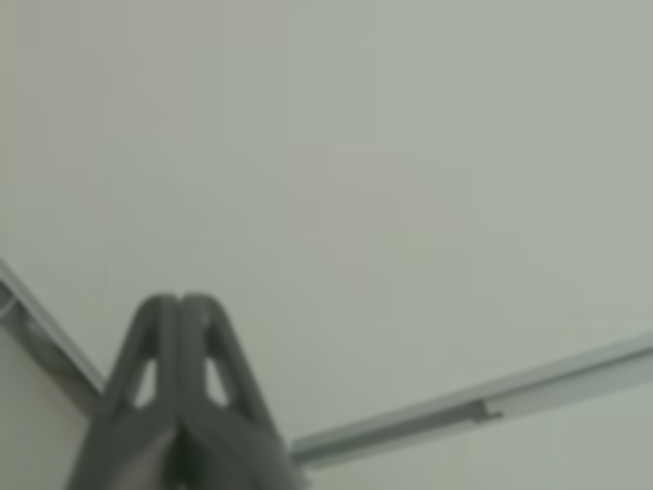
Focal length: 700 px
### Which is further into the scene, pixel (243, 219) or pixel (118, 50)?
pixel (243, 219)

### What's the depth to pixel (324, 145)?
69.4 cm

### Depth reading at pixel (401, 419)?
92.3 cm

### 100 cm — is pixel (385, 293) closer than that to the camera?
yes

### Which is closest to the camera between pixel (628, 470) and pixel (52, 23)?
pixel (52, 23)

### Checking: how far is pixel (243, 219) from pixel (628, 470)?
62.9 cm

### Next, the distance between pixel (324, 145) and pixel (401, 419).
40.8 cm

